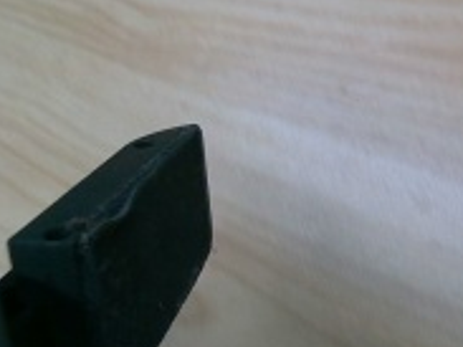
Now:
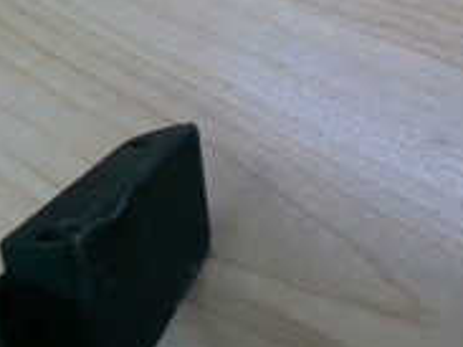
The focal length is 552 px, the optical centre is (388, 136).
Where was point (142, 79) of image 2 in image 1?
hidden
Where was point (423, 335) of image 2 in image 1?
out of view
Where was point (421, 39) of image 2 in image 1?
[410, 149]
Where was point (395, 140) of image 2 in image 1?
[392, 251]
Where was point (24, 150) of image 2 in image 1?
hidden
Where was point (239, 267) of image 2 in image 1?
out of view
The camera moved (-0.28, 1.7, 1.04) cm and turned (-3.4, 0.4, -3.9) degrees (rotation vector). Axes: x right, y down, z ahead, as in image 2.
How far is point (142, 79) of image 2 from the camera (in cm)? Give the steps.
Same point in image 1: hidden, so can't triangulate
Depth ≈ 11.6 cm
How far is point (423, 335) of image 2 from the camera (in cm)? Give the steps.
Same point in image 1: out of view, so can't triangulate
Depth ≈ 9.4 cm
